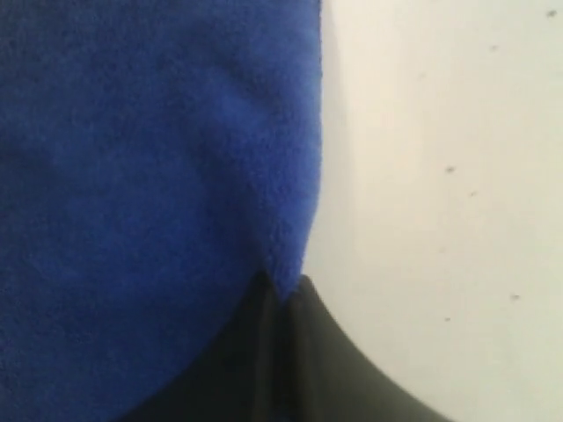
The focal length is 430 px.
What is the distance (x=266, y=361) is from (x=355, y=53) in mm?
97

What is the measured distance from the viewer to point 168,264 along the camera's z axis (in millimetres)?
126

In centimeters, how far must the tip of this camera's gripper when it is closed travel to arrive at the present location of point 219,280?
1.9

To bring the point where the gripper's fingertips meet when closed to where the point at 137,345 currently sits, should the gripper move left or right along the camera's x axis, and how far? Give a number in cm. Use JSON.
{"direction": "left", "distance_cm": 4.0}

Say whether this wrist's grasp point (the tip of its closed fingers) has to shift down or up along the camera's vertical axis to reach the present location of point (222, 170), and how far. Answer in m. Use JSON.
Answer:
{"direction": "up", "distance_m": 0.038}

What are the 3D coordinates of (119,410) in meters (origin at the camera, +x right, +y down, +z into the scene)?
(-0.046, 0.062, 0.124)

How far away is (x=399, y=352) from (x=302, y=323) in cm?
6.0

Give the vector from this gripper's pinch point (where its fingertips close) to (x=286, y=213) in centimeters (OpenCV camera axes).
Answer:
(0.2, -2.6, 0.0)

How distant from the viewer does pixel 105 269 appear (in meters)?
0.12

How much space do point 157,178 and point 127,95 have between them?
1.00 inches

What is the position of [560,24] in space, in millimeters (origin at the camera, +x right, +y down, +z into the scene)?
(88, -53, 137)

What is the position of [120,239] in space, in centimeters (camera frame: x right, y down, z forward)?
(-4.6, 1.4, 12.5)

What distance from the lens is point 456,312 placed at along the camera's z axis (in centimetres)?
13.5

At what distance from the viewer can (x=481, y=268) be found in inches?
5.33

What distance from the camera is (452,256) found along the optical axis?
0.14 m

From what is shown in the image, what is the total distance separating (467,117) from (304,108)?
0.173 feet

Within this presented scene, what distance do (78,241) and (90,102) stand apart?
4.0 cm

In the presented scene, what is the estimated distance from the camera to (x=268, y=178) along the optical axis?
12.1cm

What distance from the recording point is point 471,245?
13.5 centimetres

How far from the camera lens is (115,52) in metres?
0.13

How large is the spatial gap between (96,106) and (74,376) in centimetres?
7.7

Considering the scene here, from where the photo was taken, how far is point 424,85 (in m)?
0.14
